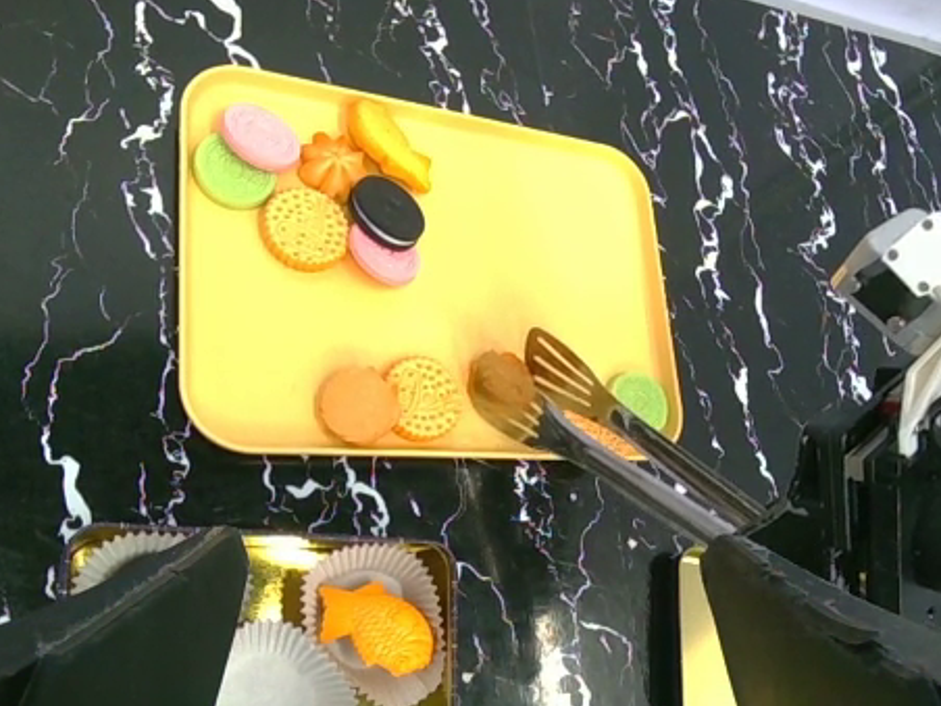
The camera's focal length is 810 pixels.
Which way would a fan aimed from the green cookie at <236, 184> at the orange cookie at <425, 386> push the air, left or right as seen by the camera? -> right
If a tape measure were stretched from the orange cookie at <425, 386> to the green cookie at <236, 184>, which way would it unroll in the image, right or left? -> left
If your eyes travel down the frame, which of the orange cookie at <425, 386> or the green cookie at <236, 184> is the final one they meet? -> the orange cookie
If a printer prints this photo starting from its bottom edge, which of the green cookie at <236, 184> or the orange cookie at <425, 386> gets printed first? -> the orange cookie
